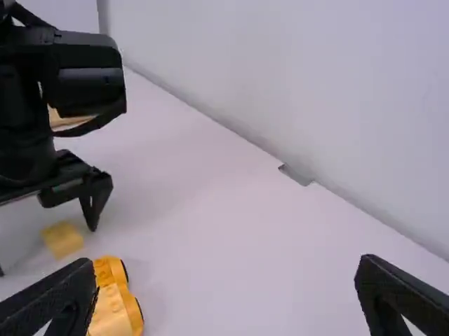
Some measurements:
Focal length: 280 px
Tell me the along-axis distance from the gripper's tips to the yellow block at (63, 239).
Answer:
173 millimeters
how far left or right do the fingers have to go to be in line with the yellow block at (63, 239)
Answer:
left 185 millimeters
